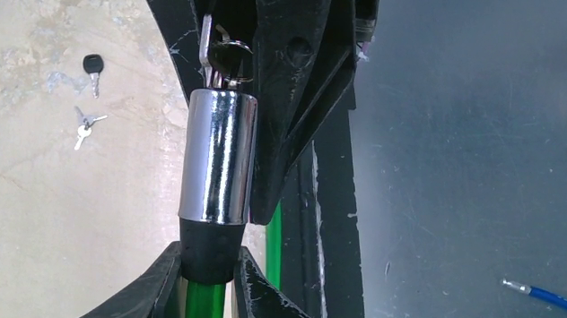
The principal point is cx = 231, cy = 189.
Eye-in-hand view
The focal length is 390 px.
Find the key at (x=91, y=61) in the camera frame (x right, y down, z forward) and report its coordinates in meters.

(-0.190, -0.175, 0.524)

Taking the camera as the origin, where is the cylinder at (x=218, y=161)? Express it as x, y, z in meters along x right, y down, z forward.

(-0.004, -0.008, 0.111)

